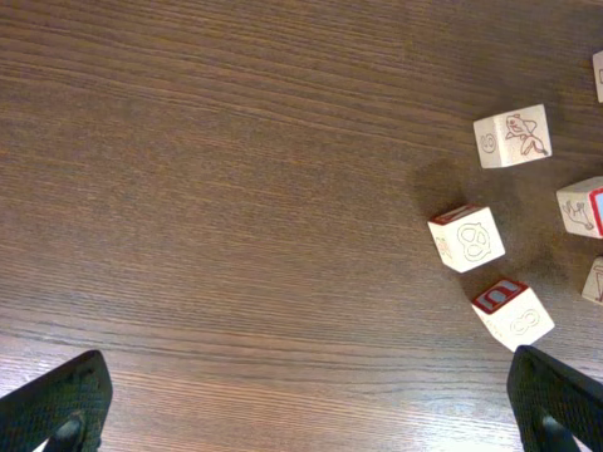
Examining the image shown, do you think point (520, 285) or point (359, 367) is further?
point (359, 367)

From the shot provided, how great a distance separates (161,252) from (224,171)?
66mm

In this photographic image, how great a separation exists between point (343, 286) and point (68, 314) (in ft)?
0.592

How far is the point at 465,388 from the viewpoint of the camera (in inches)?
10.88

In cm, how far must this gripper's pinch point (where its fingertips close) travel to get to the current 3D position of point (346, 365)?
19.1

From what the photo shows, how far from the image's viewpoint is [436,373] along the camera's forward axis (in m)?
0.275

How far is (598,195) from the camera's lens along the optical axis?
0.232 meters

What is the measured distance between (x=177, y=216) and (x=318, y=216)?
0.294 feet

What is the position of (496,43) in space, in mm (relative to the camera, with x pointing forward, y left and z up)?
(253, -124, 116)

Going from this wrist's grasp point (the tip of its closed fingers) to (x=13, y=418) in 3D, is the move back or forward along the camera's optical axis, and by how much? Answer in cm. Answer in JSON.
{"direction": "back", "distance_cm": 2.9}

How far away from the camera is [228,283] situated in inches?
10.52

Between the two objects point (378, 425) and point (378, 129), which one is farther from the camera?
point (378, 425)

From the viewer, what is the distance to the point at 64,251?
264 mm

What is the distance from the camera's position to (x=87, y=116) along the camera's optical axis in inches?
10.06

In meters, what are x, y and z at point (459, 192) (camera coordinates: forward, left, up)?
(0.262, -0.103, 0.022)

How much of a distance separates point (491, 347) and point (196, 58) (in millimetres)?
270

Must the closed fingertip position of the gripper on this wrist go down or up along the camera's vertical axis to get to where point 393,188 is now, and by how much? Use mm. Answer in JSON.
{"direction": "up", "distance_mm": 58}

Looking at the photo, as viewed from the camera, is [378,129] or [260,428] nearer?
[378,129]

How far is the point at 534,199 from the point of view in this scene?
0.864ft

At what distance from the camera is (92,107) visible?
255 mm

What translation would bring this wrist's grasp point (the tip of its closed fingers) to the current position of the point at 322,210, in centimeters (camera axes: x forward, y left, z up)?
(16.8, -1.2, 4.4)

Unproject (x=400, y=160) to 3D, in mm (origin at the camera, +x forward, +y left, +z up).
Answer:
(260, -63, 42)

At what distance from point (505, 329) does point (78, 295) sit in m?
0.270

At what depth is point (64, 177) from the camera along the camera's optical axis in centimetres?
25.9

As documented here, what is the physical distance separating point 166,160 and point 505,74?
222 mm
